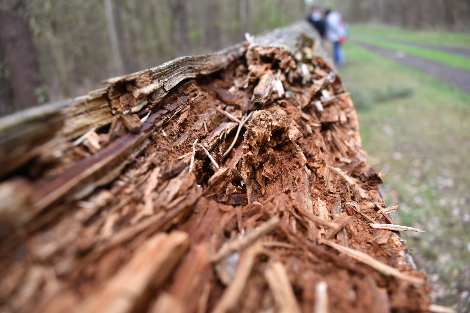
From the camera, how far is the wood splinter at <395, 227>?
31.6cm
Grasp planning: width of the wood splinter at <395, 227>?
0.7cm
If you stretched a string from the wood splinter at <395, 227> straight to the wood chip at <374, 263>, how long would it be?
7.1cm
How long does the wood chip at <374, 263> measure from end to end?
10.0cm
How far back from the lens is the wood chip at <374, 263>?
26.6cm
